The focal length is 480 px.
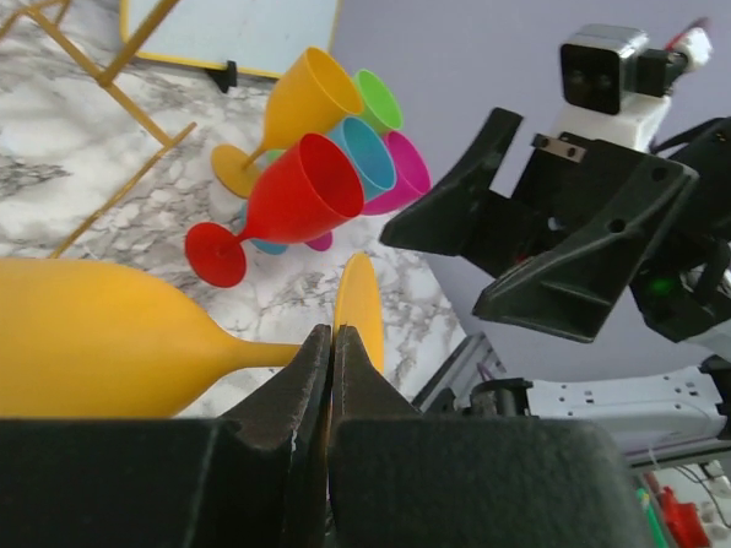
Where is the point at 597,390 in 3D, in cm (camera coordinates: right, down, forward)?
(26.7, 13.4, 55.2)

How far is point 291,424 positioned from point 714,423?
58.6 cm

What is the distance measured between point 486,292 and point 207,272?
0.331 metres

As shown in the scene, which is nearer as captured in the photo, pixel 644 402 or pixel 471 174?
pixel 471 174

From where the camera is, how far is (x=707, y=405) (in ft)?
1.656

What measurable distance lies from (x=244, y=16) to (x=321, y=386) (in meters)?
0.619

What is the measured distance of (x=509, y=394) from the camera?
1.873 feet

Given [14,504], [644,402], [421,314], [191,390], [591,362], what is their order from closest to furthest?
1. [14,504]
2. [191,390]
3. [644,402]
4. [421,314]
5. [591,362]

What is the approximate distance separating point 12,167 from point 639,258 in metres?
0.444

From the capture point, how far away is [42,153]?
1.301 feet

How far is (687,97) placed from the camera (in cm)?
66.2

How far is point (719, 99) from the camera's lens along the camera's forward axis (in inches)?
25.49

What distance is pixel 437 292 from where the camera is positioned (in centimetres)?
85.9

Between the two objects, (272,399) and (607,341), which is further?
(607,341)

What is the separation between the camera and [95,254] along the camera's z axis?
39.7cm

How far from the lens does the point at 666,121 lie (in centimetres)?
68.0

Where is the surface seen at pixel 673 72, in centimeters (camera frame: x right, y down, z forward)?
(16.9, -11.0, 26.4)
